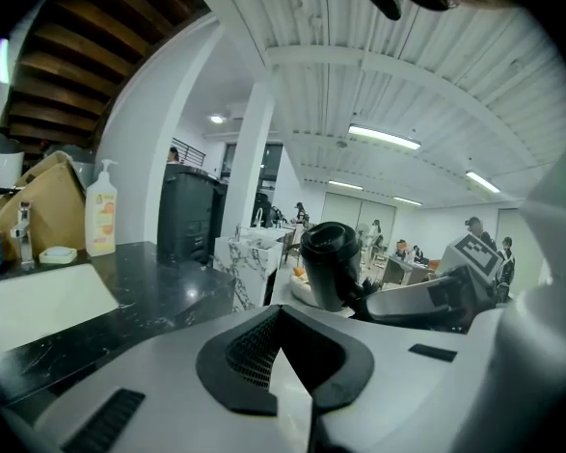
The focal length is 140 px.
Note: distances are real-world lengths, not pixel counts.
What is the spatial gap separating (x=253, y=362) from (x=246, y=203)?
4.809ft

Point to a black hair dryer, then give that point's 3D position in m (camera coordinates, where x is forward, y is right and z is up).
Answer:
[330,263], at (0.150, 0.051, -0.040)

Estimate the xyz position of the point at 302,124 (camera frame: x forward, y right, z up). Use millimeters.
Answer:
(2457, 373, 1937)

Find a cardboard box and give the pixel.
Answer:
[49, 200]

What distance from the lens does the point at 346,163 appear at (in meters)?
3.594

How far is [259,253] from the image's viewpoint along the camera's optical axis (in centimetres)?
100.1

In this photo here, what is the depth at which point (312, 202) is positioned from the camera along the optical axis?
5128mm

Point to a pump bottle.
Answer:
[101, 211]

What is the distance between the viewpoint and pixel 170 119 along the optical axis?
25.47 inches

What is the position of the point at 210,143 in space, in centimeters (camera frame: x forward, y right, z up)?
(531.0, -301.6, 355.3)

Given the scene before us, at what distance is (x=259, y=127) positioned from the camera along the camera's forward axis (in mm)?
1379

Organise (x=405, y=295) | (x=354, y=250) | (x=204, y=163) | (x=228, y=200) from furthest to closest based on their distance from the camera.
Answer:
(x=204, y=163)
(x=228, y=200)
(x=354, y=250)
(x=405, y=295)

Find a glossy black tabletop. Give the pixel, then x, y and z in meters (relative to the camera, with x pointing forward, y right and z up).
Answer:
(153, 278), at (0.290, -0.337, -0.133)

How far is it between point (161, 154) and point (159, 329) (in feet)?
3.132

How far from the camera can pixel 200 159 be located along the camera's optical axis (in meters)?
5.384

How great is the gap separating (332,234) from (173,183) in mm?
1194

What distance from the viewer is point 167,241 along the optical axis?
0.930 metres

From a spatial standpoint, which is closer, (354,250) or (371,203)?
(354,250)

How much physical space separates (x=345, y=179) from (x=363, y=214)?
148.2 cm

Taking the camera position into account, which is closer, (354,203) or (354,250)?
(354,250)

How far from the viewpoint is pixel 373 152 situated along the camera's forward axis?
2762mm
